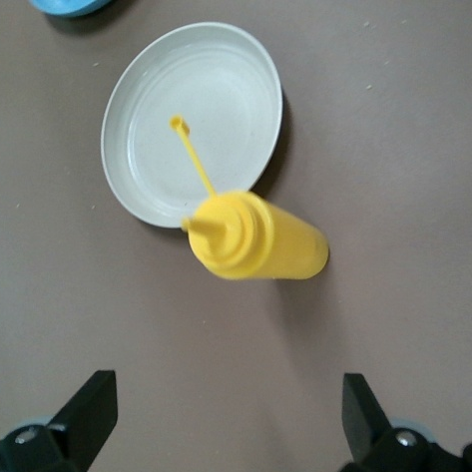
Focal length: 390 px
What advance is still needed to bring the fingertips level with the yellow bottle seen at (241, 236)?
0.031 meters
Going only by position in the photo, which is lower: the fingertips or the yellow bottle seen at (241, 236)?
The fingertips
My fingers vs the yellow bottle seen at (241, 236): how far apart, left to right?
Right: 0.003 meters
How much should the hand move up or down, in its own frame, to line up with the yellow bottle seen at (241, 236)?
Up: 0.059 meters
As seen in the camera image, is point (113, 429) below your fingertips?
Yes
